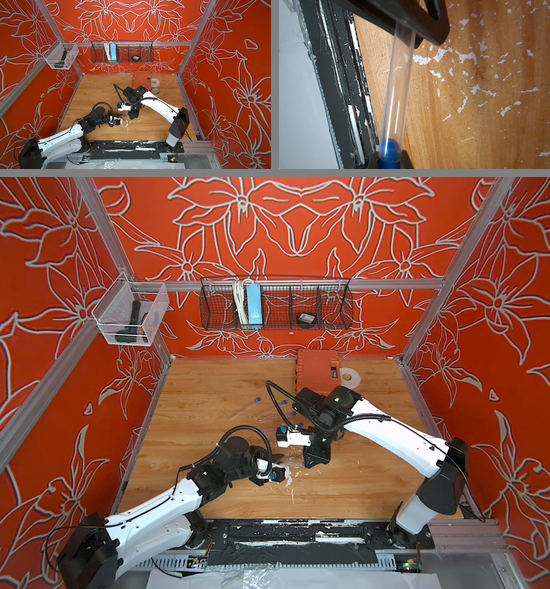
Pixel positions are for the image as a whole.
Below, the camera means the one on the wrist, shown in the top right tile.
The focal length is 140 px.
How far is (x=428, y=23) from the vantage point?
0.076m

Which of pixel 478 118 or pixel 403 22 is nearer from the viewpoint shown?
pixel 403 22

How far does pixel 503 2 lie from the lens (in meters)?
0.219

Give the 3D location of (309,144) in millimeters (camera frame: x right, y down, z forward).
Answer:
(-287, 154, 338)

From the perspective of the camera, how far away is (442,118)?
0.273m

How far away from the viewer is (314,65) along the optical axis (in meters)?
0.279

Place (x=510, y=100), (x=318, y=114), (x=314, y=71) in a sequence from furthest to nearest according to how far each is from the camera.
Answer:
(x=318, y=114)
(x=314, y=71)
(x=510, y=100)

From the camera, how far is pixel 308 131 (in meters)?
0.328

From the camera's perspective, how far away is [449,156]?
0.291 m

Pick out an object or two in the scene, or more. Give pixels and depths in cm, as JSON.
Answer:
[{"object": "small bright blue stopper", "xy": [389, 164], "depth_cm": 8.3}]

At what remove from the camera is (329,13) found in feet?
0.815

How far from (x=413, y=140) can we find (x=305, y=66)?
0.952 feet

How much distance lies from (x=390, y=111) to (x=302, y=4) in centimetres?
32.3

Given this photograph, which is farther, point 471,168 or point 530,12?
point 471,168

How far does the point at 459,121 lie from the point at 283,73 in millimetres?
418

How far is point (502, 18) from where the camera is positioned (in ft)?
0.735

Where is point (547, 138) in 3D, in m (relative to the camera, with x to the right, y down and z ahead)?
(0.203, 0.079, 0.260)
